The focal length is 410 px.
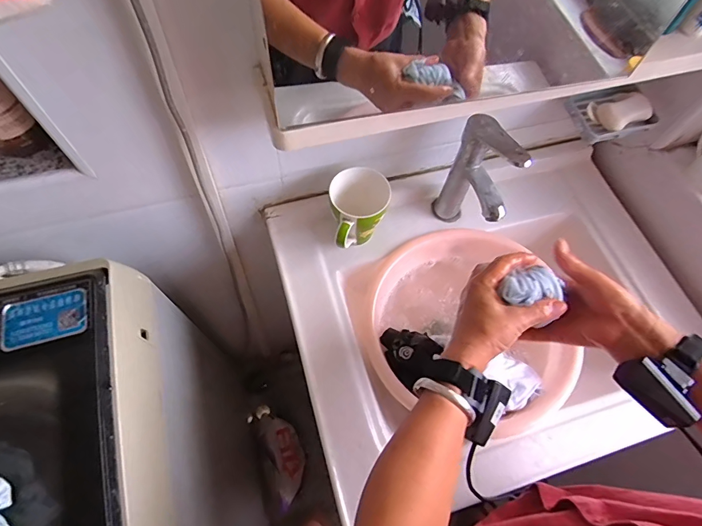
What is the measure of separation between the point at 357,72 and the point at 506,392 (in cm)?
49.3

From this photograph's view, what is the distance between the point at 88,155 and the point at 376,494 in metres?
0.479

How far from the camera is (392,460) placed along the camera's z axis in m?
0.355

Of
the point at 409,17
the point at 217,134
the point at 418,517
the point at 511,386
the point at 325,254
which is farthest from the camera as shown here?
the point at 409,17

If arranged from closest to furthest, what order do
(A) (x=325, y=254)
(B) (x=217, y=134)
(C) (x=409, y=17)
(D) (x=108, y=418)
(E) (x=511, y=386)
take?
1. (D) (x=108, y=418)
2. (B) (x=217, y=134)
3. (E) (x=511, y=386)
4. (A) (x=325, y=254)
5. (C) (x=409, y=17)

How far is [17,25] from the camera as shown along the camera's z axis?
1.152ft

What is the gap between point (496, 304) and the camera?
0.441 m

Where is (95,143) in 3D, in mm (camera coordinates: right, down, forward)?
(-294, -137, 471)

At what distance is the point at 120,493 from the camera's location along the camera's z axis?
0.398 metres

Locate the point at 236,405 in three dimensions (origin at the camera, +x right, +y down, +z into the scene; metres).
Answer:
(-0.352, 0.437, 1.255)

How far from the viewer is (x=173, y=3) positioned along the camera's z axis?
36.9 centimetres

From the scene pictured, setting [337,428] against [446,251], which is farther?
[446,251]

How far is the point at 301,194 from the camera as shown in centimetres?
67.2

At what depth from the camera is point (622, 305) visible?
448 mm

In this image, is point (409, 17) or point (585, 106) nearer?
point (585, 106)

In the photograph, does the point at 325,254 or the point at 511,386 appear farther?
the point at 325,254

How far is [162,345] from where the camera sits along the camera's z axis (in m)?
0.583

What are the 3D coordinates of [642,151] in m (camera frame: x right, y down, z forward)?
(0.490, -0.188, 0.690)

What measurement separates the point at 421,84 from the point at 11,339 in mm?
603

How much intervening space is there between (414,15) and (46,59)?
77.8cm

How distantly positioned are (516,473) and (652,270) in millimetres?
421

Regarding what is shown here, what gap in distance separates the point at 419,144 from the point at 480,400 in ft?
1.331

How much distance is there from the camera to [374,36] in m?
0.760
